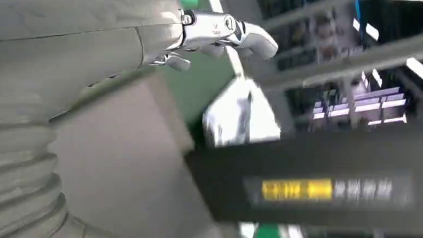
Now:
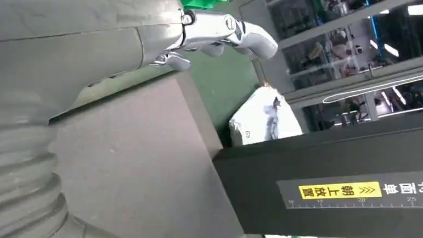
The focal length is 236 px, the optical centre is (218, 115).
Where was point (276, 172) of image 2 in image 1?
[242, 172]
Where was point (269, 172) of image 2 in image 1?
[235, 171]
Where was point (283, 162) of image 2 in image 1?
[248, 164]
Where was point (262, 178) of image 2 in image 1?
[229, 176]
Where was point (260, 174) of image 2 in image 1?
[228, 173]
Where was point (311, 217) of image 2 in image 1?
[273, 210]
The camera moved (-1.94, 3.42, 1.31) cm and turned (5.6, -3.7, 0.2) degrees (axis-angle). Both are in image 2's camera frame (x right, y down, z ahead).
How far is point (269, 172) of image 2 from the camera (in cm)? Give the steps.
In image 1: (235, 171)
Lens distortion: small
With the camera's turn undone = (235, 171) rotated by (-5.6, 3.7, -0.2) degrees = (251, 196)
Parallax in y = 196 - 172 = 24 px
Pixels from centre = 196 - 115 = 81 px
Depth = (focal length × move down - pixels from centre × move ahead) / parallax = (236 × 3.42 - 81 × 1.31) / 24 = (807.12 - 106.11) / 24 = 701.01 / 24 = 29.2 cm
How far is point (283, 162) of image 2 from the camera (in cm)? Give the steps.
In image 1: (248, 164)
Lens distortion: small
With the camera's turn undone = (248, 164) rotated by (-5.6, 3.7, -0.2) degrees = (265, 189)
Parallax in y = 189 - 162 = 27 px
Pixels from centre = 189 - 115 = 74 px
Depth = (focal length × move down - pixels from centre × move ahead) / parallax = (236 × 3.42 - 74 × 1.31) / 27 = (807.12 - 96.94) / 27 = 710.18 / 27 = 26.3 cm
